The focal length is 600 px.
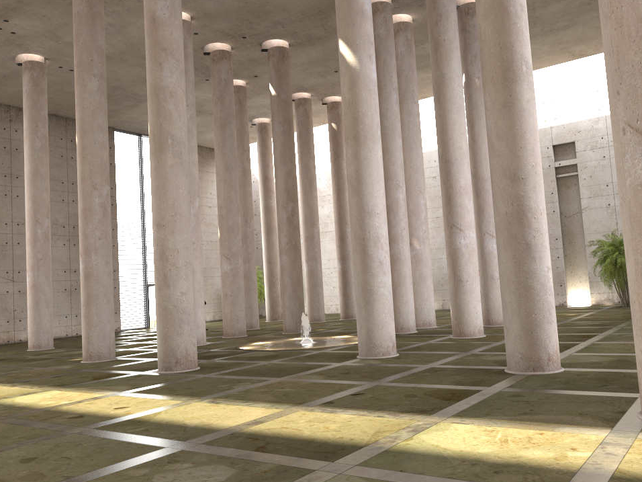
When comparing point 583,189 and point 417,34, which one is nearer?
point 417,34

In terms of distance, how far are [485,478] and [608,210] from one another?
24310 millimetres

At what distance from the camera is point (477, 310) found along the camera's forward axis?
15159 millimetres

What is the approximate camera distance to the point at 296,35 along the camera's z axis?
21215 mm

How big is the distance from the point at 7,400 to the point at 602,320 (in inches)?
622

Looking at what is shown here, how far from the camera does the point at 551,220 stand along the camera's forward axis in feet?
89.0

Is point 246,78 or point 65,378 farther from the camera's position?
point 246,78

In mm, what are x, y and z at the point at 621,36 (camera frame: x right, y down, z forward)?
(3001, -2039, 5895)

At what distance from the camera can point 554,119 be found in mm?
27159

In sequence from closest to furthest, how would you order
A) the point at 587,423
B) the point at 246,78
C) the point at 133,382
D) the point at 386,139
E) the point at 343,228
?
the point at 587,423 < the point at 133,382 < the point at 386,139 < the point at 246,78 < the point at 343,228

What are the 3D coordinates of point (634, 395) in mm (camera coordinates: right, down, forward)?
(3676, 1808, 6926)

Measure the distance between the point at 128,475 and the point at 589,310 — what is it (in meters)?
21.6

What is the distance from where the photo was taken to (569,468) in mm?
4490

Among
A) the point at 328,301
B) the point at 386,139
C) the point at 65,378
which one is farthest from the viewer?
the point at 328,301

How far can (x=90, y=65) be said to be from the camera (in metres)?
15.8

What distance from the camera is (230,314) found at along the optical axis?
2075cm

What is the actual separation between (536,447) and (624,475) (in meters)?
0.91

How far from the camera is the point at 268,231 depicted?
100 ft

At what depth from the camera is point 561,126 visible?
88.5 feet

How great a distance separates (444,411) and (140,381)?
6.36 m

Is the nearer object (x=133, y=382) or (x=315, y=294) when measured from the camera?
(x=133, y=382)

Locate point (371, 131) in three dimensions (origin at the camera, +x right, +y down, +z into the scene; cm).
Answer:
(106, -231, 1255)

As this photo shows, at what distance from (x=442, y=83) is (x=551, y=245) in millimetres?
14274
